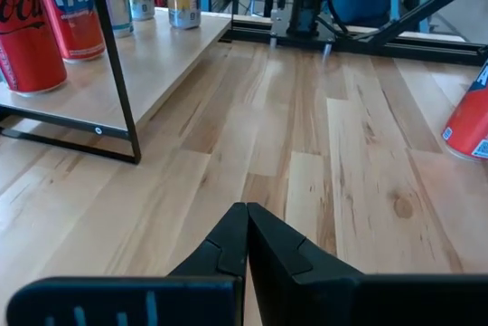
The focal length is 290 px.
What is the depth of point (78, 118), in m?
0.298
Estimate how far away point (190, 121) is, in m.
0.382
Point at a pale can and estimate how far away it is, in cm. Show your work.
Location: (181, 19)
Opposite edges: (169, 14), (200, 14)
Apparent size = 200 - 169 = 31 px
Physical size ≈ 5.4 cm
Depth = focal length * physical size / apparent size = 290 * 5.4 / 31 = 50.5 cm
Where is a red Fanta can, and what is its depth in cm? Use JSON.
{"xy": [476, 127], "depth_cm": 31.5}
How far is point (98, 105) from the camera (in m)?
0.318
